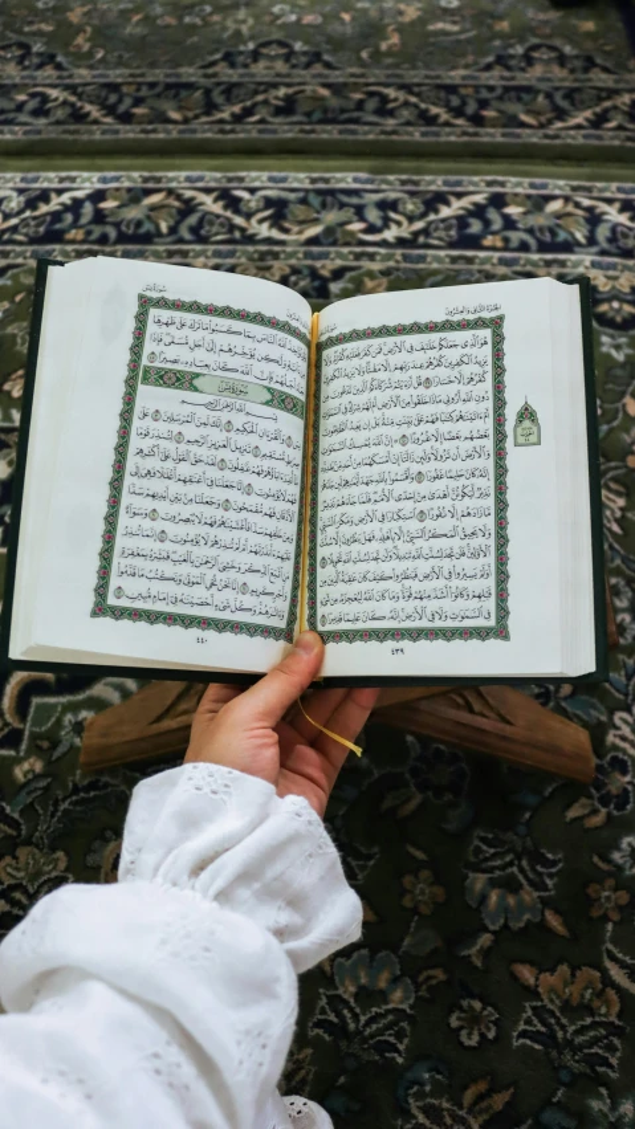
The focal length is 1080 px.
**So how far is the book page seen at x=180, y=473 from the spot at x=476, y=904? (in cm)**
34.3

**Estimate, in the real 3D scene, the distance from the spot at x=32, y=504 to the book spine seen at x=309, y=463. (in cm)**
12.8

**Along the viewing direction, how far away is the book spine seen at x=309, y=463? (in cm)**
50.7

